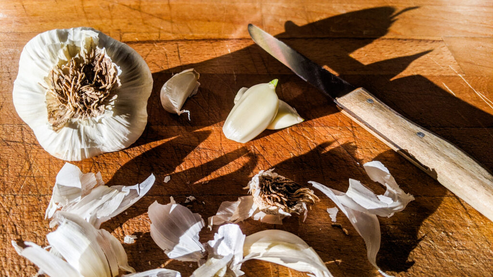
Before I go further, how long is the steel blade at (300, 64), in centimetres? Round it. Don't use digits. six centimetres
